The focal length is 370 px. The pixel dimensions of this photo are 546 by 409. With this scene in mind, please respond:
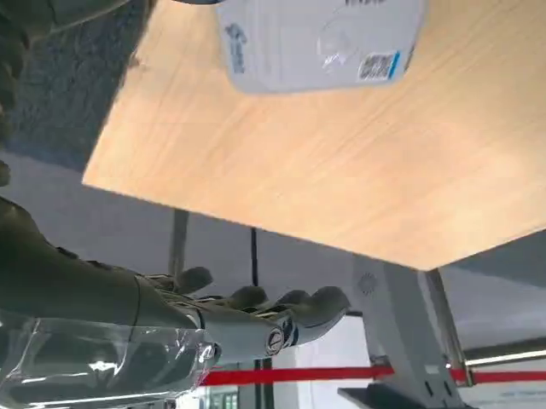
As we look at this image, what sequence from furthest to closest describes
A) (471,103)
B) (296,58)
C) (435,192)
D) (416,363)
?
(416,363) > (435,192) > (471,103) > (296,58)

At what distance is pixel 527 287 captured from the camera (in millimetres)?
3616

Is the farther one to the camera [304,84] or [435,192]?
[435,192]

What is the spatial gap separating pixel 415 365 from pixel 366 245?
946 mm

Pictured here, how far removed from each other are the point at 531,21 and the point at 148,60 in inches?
10.79

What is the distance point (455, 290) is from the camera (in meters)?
3.545

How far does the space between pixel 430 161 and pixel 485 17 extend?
0.557 feet

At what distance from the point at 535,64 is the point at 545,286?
4.190 metres

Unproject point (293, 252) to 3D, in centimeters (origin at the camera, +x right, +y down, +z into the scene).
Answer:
(13.9, 33.0, 253.3)

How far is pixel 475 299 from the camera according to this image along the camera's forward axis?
385.6cm

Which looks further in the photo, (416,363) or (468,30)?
(416,363)

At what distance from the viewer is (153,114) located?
12.30 inches

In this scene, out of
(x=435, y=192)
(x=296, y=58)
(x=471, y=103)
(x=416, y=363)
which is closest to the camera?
(x=296, y=58)

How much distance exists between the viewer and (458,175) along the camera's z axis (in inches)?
17.15

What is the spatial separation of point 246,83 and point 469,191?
1.127 ft

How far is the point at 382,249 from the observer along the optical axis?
61.6 cm

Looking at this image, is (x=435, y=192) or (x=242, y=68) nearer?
(x=242, y=68)

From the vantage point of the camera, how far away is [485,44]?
0.917 ft

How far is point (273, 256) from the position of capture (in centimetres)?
259.4

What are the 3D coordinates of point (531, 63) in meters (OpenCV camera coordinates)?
(0.205, -0.112, 0.299)

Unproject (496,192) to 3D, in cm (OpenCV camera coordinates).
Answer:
(28.1, -1.6, 47.6)

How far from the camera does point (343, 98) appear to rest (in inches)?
12.43

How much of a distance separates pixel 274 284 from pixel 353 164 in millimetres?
2764
